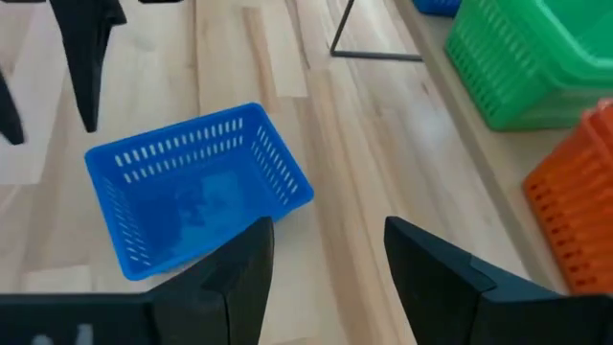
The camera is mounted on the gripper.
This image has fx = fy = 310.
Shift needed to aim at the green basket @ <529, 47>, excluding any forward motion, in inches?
4.6 to the right, 2.4 up
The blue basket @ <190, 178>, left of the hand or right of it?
left
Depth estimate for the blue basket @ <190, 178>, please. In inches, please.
12.1
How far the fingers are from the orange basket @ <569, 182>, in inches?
5.7
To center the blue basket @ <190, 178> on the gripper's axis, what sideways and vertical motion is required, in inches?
5.0 to the left, 2.2 down
